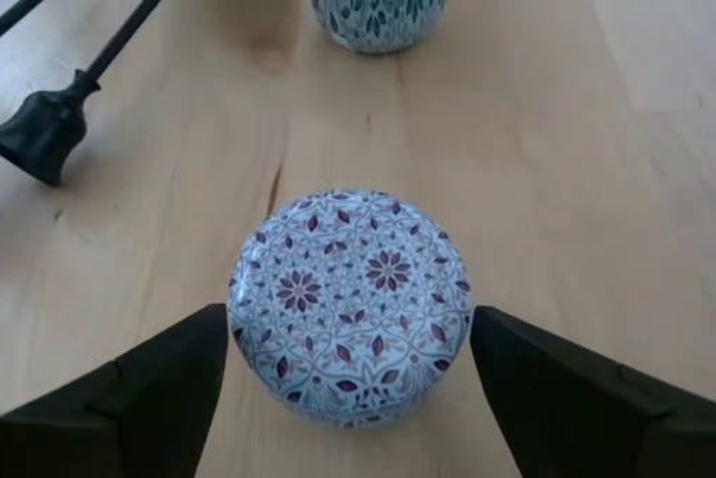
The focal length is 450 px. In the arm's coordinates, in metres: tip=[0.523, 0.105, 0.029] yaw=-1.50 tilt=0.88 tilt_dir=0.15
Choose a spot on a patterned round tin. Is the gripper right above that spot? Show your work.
Patterned round tin: pixel (353, 307)
Going straight down, the gripper lands at: (356, 324)
Offset right in the picture ≈ -0.001 m
Offset up in the picture ≈ -0.001 m
Picture right, in the arm's axes = (cos(yaw), sin(yaw)) = (cos(-1.50), sin(-1.50)) = (0.071, -0.997)
Picture up, in the arm's axes = (-sin(yaw), cos(yaw)) = (0.997, 0.071)
Move = offset right · picture right + offset up · picture up = -0.001 · (0.071, -0.997) + (-0.001) · (0.997, 0.071) = (-0.001, 0.001) m
New position = tip + move = (0.523, 0.105) + (-0.001, 0.001) = (0.522, 0.106) m
Distance to move = √((-0.001)² + 0.001²) = 0.001 m
Lined up (within 0.02 m)? 0.001 < 0.02, so yes
